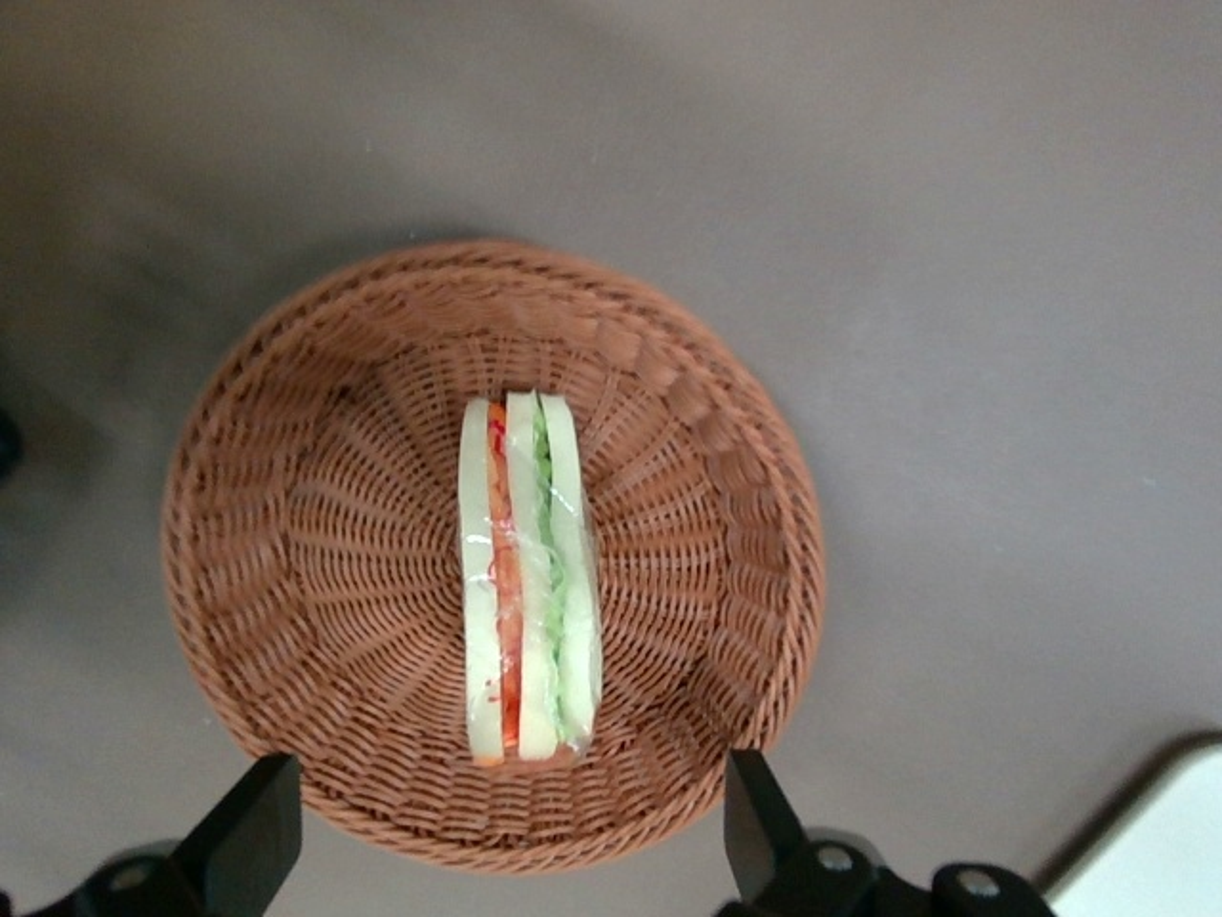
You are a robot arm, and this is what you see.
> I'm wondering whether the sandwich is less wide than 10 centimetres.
yes
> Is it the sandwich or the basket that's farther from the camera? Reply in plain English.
The basket sits farther back.
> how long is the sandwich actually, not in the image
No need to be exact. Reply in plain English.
15 centimetres or so.
